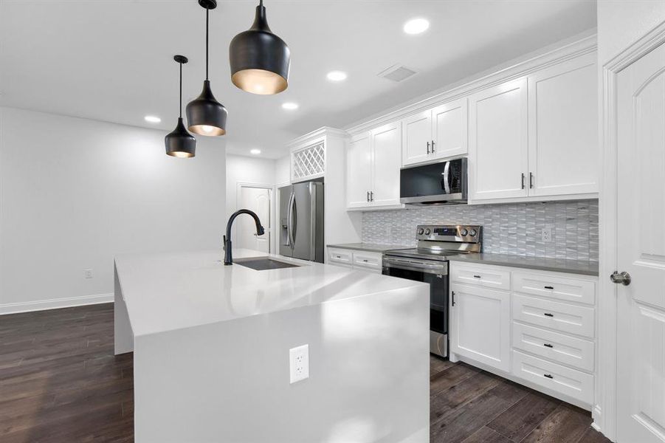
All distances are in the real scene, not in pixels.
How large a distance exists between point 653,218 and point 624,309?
0.49 m

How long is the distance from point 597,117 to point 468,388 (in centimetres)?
196

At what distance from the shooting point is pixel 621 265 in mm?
1704

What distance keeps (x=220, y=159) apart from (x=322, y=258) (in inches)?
103

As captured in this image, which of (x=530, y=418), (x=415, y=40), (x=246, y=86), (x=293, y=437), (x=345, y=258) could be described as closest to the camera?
(x=293, y=437)

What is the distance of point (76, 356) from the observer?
283 centimetres

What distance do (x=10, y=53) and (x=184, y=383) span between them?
11.3ft

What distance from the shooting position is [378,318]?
126cm

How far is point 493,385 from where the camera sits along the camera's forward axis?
2361 mm

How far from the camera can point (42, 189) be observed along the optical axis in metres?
4.20

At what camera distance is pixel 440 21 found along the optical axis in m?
2.22

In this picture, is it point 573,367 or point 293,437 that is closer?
point 293,437

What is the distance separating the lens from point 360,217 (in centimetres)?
458

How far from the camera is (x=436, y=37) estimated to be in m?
2.40

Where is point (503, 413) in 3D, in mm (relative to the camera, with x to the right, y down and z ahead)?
(1042, 1171, 1995)

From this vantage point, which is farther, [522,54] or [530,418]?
[522,54]

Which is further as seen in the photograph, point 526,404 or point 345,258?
point 345,258

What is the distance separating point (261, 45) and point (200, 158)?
4.44 metres

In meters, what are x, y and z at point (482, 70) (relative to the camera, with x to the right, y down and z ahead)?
(1.34, -1.35, 2.92)

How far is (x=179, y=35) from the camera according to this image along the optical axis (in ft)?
7.89

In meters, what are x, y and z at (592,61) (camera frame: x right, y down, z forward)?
(1.70, -1.05, 2.15)

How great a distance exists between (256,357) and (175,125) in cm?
458

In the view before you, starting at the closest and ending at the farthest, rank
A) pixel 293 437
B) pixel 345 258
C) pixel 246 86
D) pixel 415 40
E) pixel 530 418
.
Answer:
pixel 293 437, pixel 246 86, pixel 530 418, pixel 415 40, pixel 345 258
